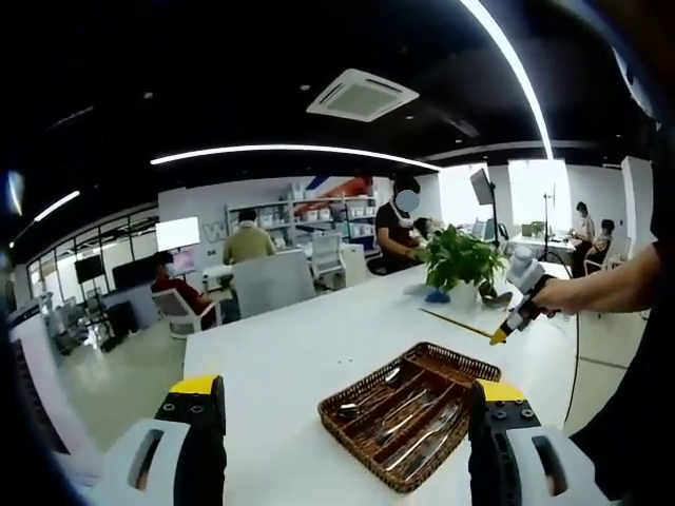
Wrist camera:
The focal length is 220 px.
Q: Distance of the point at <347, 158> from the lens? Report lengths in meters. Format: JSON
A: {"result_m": 5.35}
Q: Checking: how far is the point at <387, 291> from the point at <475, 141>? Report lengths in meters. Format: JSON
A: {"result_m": 4.66}
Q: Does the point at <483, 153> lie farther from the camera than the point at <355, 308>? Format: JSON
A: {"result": true}
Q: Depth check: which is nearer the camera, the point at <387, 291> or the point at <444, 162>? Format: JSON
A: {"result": "point at <387, 291>"}
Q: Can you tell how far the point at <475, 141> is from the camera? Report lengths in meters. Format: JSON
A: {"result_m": 3.69}
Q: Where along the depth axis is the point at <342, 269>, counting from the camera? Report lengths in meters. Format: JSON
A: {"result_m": 3.20}
